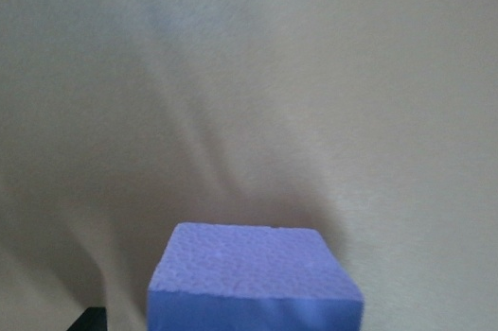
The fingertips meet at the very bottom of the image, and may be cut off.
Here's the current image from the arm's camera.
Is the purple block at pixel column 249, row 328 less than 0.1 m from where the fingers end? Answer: Yes.
